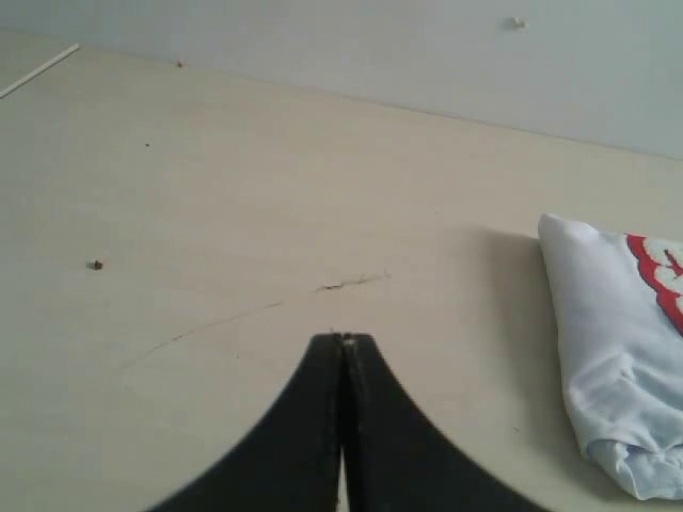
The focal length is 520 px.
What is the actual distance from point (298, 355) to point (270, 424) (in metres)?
0.252

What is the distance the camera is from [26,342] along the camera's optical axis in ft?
0.994

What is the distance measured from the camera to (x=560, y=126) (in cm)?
66.3

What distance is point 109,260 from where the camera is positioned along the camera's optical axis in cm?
36.6

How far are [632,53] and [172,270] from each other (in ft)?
1.806

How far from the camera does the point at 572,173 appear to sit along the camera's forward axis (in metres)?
0.595

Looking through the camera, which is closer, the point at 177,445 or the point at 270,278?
the point at 177,445

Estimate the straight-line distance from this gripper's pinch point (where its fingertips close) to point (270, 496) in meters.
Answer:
0.060

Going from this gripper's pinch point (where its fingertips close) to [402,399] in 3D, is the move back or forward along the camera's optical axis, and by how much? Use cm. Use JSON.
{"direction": "back", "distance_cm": 3.2}

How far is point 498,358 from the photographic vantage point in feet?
1.145

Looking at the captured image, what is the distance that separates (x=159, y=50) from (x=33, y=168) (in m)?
0.276

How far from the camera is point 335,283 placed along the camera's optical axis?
0.384 m

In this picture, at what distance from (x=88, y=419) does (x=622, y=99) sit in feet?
2.105

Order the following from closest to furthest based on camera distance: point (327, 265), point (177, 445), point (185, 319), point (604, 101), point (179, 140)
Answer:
point (177, 445)
point (185, 319)
point (327, 265)
point (179, 140)
point (604, 101)

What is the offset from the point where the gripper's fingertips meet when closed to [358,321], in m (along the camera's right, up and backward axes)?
(0.011, -0.029, -0.238)

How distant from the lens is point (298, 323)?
347 millimetres

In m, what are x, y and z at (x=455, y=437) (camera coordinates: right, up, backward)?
(0.065, -0.115, -0.297)

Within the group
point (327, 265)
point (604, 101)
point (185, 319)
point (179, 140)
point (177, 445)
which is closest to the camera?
point (177, 445)

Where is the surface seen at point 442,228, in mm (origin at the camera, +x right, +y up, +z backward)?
(91, 3, -463)

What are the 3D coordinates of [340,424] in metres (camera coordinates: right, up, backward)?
(0.000, -0.036, -0.099)

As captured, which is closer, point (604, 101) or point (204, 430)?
point (204, 430)

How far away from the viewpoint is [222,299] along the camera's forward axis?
13.93 inches

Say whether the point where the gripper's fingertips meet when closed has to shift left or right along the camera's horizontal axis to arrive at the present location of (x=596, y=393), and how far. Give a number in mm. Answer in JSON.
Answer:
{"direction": "right", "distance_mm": 151}

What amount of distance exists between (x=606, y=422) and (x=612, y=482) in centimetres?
3.1

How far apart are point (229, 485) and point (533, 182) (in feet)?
1.805

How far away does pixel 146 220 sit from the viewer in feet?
1.337

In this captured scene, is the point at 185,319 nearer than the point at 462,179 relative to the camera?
Yes
